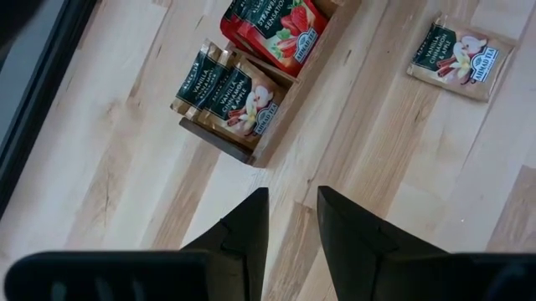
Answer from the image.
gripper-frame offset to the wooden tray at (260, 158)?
1.9 centimeters left, 2.9 centimeters down and 12.2 centimeters forward
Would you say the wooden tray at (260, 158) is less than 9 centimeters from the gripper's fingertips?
no
